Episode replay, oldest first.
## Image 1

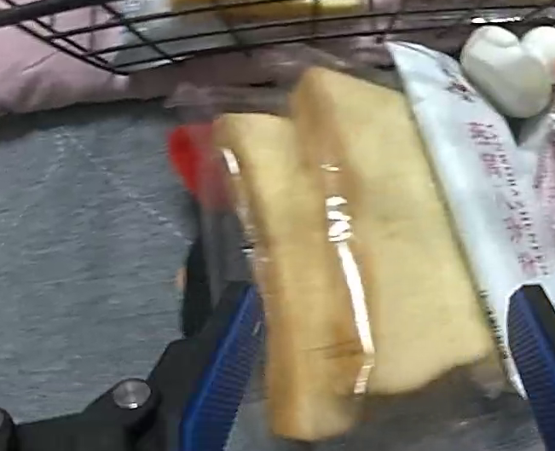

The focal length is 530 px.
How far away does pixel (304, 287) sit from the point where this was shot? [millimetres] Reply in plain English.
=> Pixel (304, 287) lies at roughly 177 millimetres from the camera.
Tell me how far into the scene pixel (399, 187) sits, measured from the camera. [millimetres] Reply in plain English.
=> The camera depth at pixel (399, 187) is 184 millimetres.
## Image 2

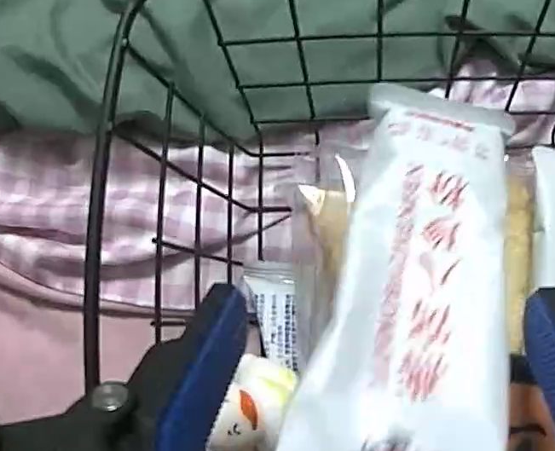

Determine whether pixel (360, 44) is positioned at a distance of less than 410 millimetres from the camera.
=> yes
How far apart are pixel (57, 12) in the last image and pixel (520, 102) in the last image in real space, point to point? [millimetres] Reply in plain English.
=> The estimated distance from pixel (520, 102) in the last image to pixel (57, 12) in the last image is 260 millimetres.
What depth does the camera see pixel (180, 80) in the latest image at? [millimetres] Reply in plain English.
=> Pixel (180, 80) in the latest image sits 252 millimetres from the camera.
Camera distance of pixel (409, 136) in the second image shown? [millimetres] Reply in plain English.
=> In camera coordinates, pixel (409, 136) in the second image shown has a depth of 142 millimetres.
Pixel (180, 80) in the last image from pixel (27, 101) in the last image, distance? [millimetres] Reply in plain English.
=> A straight line from pixel (180, 80) in the last image to pixel (27, 101) in the last image would be 83 millimetres long.
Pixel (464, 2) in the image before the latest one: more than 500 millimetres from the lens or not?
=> no
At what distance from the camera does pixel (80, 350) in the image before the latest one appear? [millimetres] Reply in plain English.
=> Relative to the camera, pixel (80, 350) in the image before the latest one sits at a depth of 229 millimetres.
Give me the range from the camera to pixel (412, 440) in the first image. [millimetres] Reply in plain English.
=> From where the picture was taken, pixel (412, 440) in the first image is about 208 millimetres away.
